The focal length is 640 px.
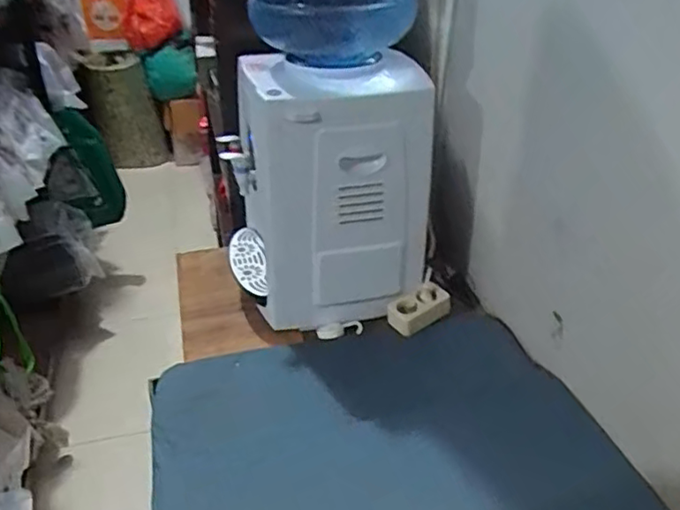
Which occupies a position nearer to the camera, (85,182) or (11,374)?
(11,374)

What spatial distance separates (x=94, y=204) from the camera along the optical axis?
234.6cm

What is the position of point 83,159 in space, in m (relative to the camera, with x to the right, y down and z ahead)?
(-0.865, -0.323, 2.147)

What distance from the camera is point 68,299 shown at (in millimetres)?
2419

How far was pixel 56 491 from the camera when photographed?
1.769m

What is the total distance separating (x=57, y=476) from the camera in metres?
1.796

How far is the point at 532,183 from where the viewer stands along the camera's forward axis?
1.067 metres

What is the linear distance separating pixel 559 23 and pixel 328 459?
2.483 feet

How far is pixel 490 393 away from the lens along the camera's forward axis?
96.8 centimetres

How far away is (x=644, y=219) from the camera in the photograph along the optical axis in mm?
964

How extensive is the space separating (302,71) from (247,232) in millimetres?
408

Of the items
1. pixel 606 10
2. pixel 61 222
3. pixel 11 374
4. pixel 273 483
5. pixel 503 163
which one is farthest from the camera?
pixel 61 222

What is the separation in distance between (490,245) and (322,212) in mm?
327

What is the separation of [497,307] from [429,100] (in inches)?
15.48

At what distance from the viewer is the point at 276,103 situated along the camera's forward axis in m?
0.935

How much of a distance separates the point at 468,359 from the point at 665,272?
1.056ft

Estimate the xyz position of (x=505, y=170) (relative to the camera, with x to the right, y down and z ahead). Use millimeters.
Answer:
(288, -147, 1107)

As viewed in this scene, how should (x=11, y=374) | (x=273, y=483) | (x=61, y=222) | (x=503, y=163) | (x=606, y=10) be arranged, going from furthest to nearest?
1. (x=61, y=222)
2. (x=11, y=374)
3. (x=503, y=163)
4. (x=606, y=10)
5. (x=273, y=483)

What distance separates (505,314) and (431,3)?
613 millimetres

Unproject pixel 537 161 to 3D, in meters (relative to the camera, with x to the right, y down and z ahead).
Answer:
(0.330, -0.157, 1.064)

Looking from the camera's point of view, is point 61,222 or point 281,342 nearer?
point 281,342

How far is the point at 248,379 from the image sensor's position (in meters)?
0.977
